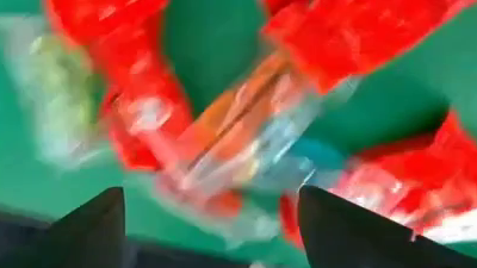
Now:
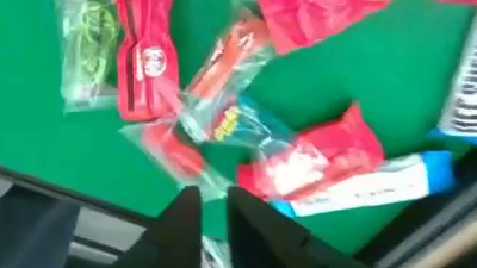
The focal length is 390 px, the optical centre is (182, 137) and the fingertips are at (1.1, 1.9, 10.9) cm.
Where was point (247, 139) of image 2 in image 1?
[285, 178]
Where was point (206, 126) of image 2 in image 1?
[228, 180]
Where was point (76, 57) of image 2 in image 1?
[49, 109]
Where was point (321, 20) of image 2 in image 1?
[381, 37]
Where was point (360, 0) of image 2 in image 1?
out of view
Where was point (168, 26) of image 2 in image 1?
[163, 57]
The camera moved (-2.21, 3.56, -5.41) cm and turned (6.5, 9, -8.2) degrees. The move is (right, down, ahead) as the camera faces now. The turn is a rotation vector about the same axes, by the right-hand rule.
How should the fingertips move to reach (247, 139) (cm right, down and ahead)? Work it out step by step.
Same point in image 1: (285, 178)
Lens distortion: small
With the camera's turn undone = (285, 178) rotated by (-6.5, -9, 8.2) degrees = (213, 232)
Parallax in y = 232 - 139 = 93 px
Pixels from centre = 232 - 137 = 95 px
Depth = (focal length * move down - pixels from centre * move ahead) / parallax = (390 * 3.56 - 95 * (-5.41)) / 93 = (1388.4 - (-513.95)) / 93 = 1902.35 / 93 = 20.5 cm
Right of the camera = (x - centre x) * depth / focal length = (247 - 182) * 20.5 / 390 = 3.4 cm
Down from the camera = (y - centre y) * depth / focal length = (139 - 137) * 20.5 / 390 = 0.1 cm
From the fingertips = (right, down, depth) - fingertips = (3.4, 0.1, 20.5) - (1.1, 1.9, 10.9) = (2.3, -1.8, 9.6) cm
Between the fingers? no
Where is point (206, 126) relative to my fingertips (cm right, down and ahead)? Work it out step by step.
Same point in image 1: (228, 180)
Lens distortion: small
With the camera's turn undone = (228, 180) rotated by (-6.5, -9, 8.2) degrees = (157, 227)
Parallax in y = 227 - 126 = 101 px
Pixels from centre = 227 - 137 = 90 px
Depth = (focal length * move down - pixels from centre * move ahead) / parallax = (390 * 3.56 - 90 * (-5.41)) / 101 = (1388.4 - (-486.9)) / 101 = 1875.3 / 101 = 18.6 cm
Right of the camera = (x - centre x) * depth / focal length = (206 - 182) * 18.6 / 390 = 1.1 cm
Down from the camera = (y - centre y) * depth / focal length = (126 - 137) * 18.6 / 390 = -0.5 cm
From the fingertips = (right, down, depth) - fingertips = (1.1, -0.5, 18.6) - (1.1, 1.9, 10.9) = (0.0, -2.4, 7.7) cm
Between the fingers? no
